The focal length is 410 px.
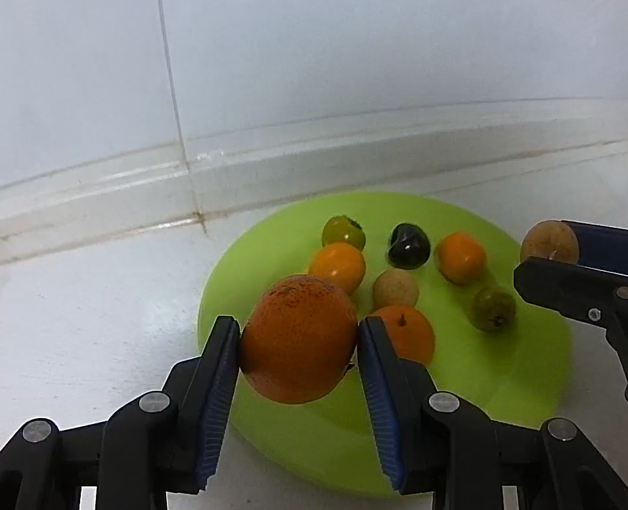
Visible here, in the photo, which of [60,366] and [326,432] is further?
[60,366]

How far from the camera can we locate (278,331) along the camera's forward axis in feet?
0.346

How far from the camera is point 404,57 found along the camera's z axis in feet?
0.964

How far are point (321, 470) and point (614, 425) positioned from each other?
0.175 m

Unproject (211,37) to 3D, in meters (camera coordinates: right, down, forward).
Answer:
(-0.068, -0.146, 0.238)

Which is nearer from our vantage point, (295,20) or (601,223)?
(295,20)

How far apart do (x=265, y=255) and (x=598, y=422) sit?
0.236 meters

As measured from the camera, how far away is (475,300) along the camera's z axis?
0.223 m

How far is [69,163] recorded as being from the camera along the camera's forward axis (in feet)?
0.851

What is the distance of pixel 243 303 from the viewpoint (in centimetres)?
23.1

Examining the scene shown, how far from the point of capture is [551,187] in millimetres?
354

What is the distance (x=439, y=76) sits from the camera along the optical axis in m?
0.317

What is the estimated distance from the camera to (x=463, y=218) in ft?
0.929

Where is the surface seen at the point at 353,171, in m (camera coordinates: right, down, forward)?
(0.034, -0.070, 0.335)

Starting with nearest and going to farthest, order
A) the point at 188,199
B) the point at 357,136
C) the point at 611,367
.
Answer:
the point at 611,367 → the point at 188,199 → the point at 357,136

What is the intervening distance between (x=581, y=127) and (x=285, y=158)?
37.5 centimetres

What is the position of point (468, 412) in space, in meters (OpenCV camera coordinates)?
(0.032, 0.033, 0.075)

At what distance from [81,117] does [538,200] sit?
1.289ft

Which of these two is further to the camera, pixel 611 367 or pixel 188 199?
pixel 188 199

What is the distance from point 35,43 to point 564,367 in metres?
0.381

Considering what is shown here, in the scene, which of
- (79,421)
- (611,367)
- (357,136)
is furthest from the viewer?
(357,136)

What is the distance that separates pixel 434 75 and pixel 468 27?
2.19 inches

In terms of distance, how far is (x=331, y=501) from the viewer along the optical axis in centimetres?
16.3
